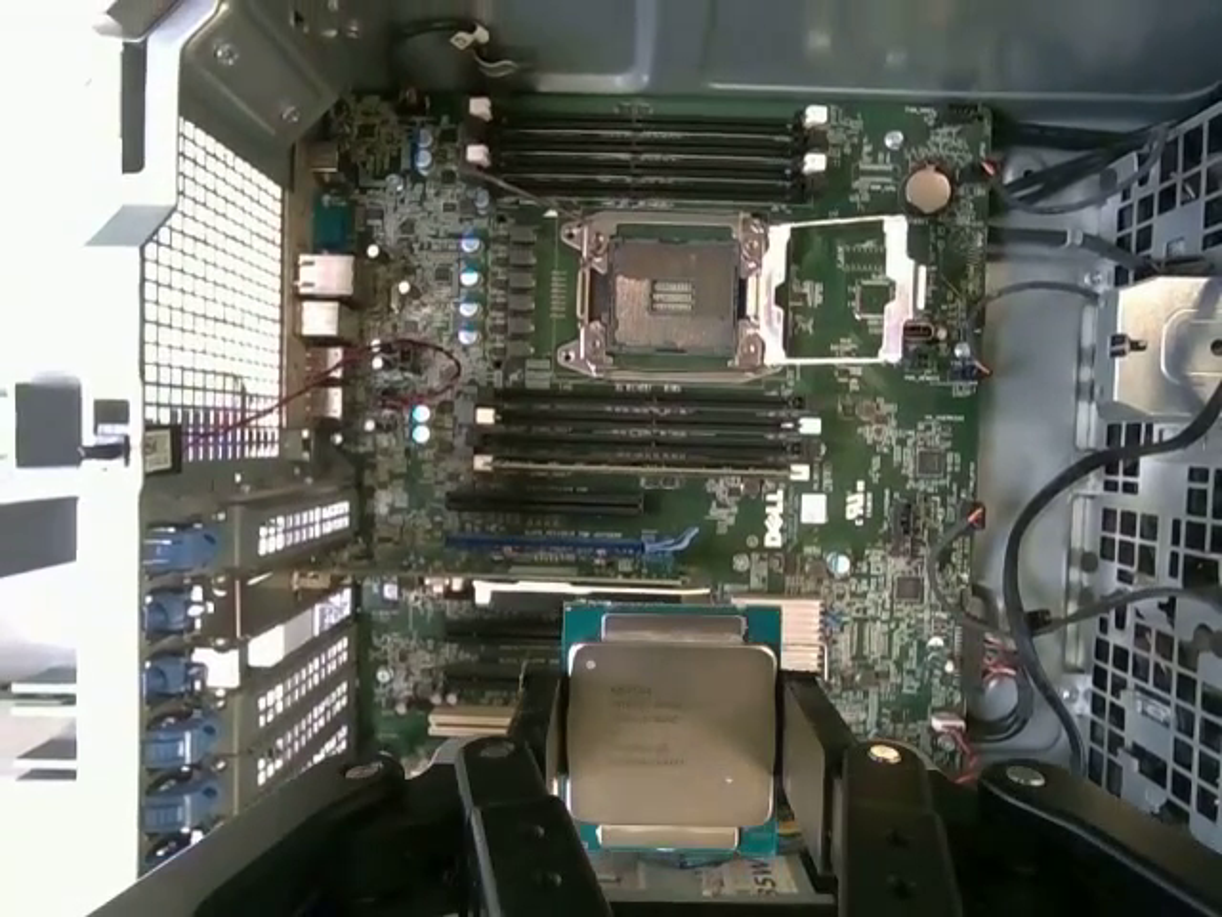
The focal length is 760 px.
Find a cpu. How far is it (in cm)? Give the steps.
Location: (669, 738)
Endpoints: (664, 846), (669, 605)
Size in the image = sqrt((669 - 664)**2 + (846 - 605)**2) = 241 px
Actual size ~ 4.9 cm
Depth = focal length * actual size / size in the image = 760 * 4.9 / 241 = 15.5 cm
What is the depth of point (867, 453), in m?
0.348
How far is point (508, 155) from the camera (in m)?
0.339
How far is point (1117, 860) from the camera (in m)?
0.088
